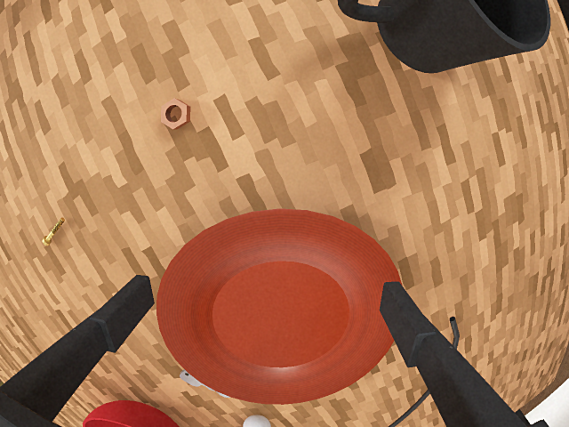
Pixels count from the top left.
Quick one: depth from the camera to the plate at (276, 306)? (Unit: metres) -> 0.192 metres.
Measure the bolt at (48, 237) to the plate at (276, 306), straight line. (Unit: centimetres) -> 18.8 centimetres.
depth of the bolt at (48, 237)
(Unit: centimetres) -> 16.6 centimetres.
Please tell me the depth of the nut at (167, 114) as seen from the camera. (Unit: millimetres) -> 150 millimetres.
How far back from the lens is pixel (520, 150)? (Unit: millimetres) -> 171 millimetres.
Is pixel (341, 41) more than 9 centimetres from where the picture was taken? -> Yep.
